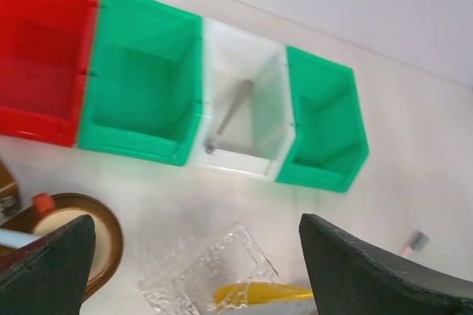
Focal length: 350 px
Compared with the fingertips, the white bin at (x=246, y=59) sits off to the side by 6.5 cm to the right.
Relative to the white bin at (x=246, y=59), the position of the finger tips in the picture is lower.
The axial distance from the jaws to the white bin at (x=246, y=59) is 35.3 cm.
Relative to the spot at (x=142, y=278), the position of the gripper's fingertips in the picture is higher.
